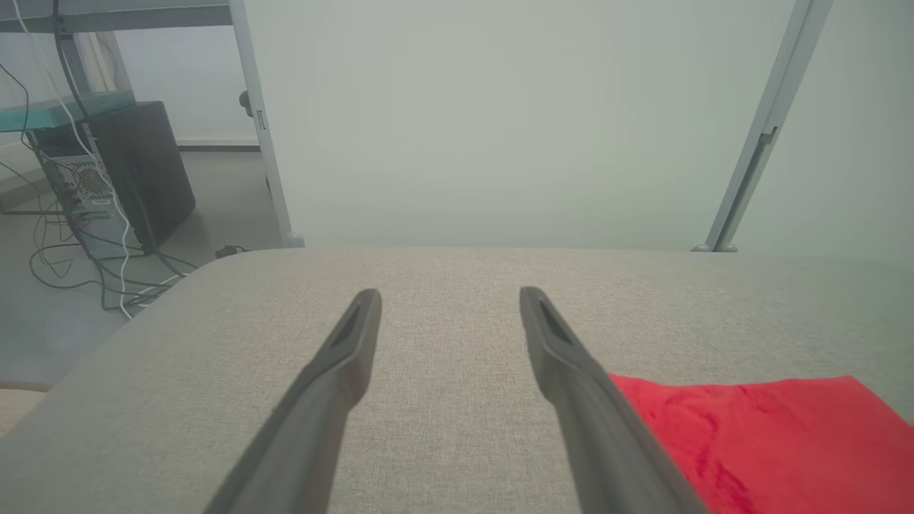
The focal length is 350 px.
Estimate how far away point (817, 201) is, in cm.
74.6
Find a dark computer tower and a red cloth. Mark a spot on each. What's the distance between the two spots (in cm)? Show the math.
Dark computer tower: pixel (128, 136), depth ≈ 111.2 cm
Red cloth: pixel (788, 445), depth ≈ 22.0 cm
Difference in the image plane ≈ 143.6 cm
Depth difference = 111.2 - 22.0 = 89.2 cm
Straight-line distance = sqrt(difference in the image plane^2 + depth difference^2) = sqrt(143.6^2 + 89.2^2) = 169.0 cm
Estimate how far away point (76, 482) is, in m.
0.202
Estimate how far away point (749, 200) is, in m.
0.746
